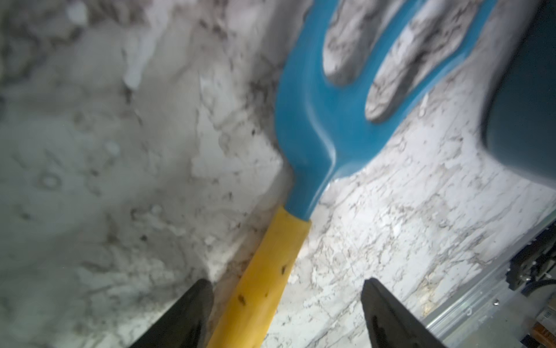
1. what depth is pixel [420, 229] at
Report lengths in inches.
5.8 in
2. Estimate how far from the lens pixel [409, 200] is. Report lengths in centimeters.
12.9 cm
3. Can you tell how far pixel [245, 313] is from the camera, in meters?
0.082 m
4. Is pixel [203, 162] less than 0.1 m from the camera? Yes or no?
yes
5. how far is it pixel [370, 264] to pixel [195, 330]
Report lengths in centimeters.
11.6 cm
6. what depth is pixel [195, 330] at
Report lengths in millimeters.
78 mm
